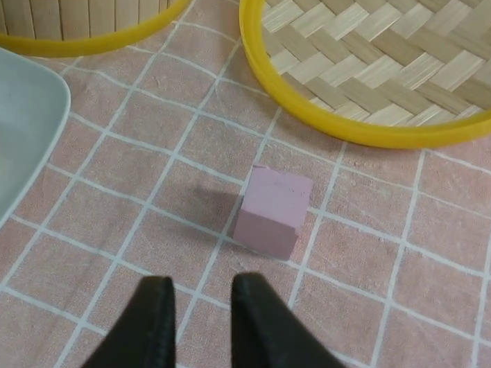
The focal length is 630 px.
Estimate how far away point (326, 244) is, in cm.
36.6
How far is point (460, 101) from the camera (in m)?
0.403
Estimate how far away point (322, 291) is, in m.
0.347
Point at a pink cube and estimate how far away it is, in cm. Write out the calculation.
Pixel: (277, 193)
Opposite edges: (261, 252), (284, 173)
Apparent size = √((284 - 261)² + (252 - 173)²) = 82 px
Physical size ≈ 4.7 cm
Depth = focal length × physical size / apparent size = 630 × 4.7 / 82 = 36.1 cm
